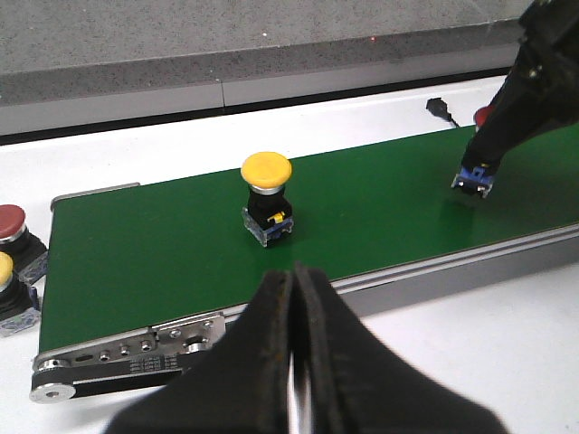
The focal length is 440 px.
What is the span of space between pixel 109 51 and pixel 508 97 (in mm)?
446

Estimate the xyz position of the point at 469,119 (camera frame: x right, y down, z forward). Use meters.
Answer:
(0.245, -0.108, 0.613)

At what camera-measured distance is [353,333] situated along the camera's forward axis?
0.08m

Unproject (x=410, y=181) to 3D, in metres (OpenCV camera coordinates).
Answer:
(0.117, -0.017, 0.435)

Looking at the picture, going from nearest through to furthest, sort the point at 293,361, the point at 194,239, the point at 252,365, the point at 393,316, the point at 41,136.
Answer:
the point at 252,365 → the point at 293,361 → the point at 194,239 → the point at 393,316 → the point at 41,136

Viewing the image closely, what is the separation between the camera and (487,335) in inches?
15.92

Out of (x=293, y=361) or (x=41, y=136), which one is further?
(x=41, y=136)

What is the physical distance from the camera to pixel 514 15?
62.1cm

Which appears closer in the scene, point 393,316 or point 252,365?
point 252,365

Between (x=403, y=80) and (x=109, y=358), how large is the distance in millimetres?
533

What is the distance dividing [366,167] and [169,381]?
26.1cm

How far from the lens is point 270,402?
2.25 inches

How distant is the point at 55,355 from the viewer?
1.009ft

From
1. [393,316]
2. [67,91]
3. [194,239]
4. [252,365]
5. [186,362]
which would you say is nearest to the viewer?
[252,365]

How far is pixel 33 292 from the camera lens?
1.300ft

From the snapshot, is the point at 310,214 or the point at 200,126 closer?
the point at 310,214

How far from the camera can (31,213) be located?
48.6 centimetres

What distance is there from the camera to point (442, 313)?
0.42 m

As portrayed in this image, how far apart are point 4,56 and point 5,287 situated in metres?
0.31

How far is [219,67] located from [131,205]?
0.776 ft

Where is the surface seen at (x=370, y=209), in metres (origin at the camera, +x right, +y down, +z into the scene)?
(0.074, 0.010, 0.408)

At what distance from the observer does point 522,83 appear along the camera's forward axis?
11.43 inches

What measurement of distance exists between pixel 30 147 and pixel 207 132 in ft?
0.71
